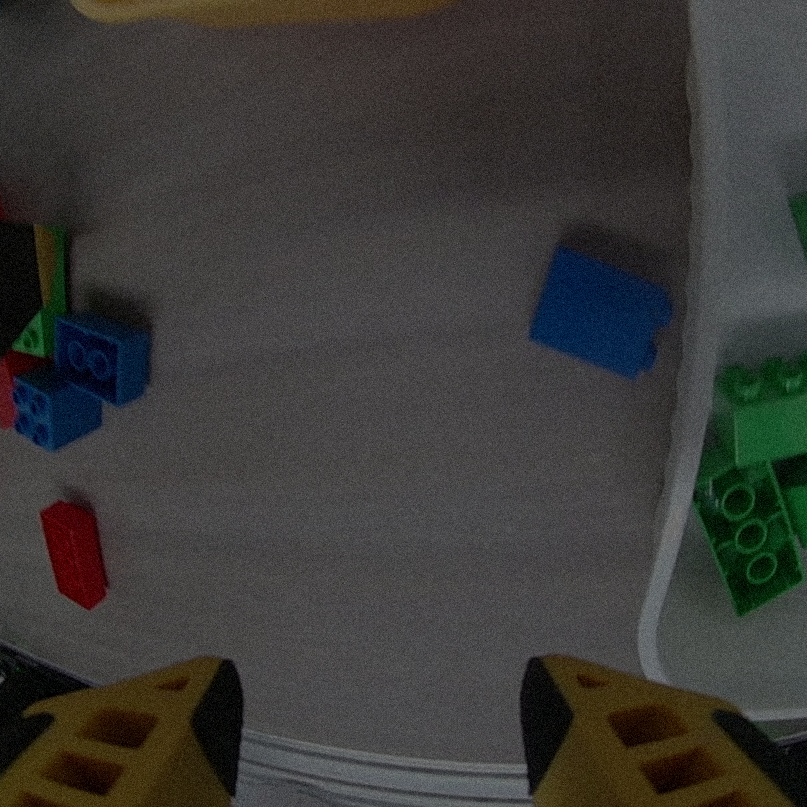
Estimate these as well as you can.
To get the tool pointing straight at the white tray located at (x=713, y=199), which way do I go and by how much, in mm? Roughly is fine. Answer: In its own frame, the gripper should go toward the white tray located at (x=713, y=199) by 67 mm right and 79 mm up.
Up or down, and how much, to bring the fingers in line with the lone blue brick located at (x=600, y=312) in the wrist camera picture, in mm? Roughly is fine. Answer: The tool-frame vertical offset from the gripper line to the lone blue brick located at (x=600, y=312) comes out to 37 mm up.
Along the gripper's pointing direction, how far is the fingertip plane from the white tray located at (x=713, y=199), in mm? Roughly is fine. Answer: Depth-wise, along the approach, the white tray located at (x=713, y=199) lies in front of the fingers by 51 mm.
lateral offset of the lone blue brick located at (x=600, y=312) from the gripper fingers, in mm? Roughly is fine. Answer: The left/right gap between the gripper fingers and the lone blue brick located at (x=600, y=312) measures 62 mm right.
